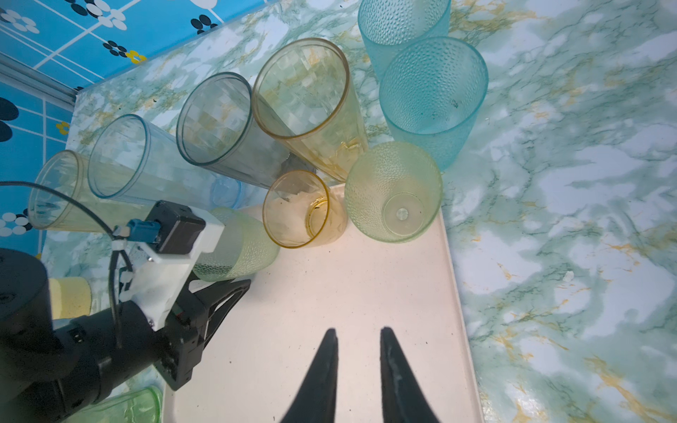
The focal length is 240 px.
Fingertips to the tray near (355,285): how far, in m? ~0.185m.
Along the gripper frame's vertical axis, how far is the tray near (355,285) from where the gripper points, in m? Down 0.115m.
